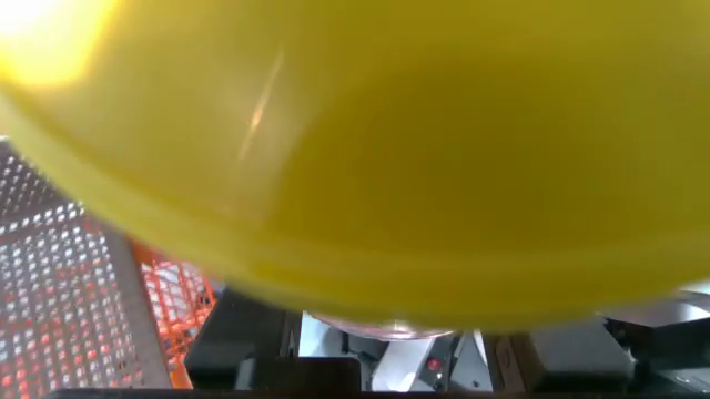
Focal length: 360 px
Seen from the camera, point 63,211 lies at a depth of 33.9 centimetres.
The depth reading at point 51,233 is 33.2 centimetres.
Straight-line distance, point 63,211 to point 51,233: 2.2 centimetres.
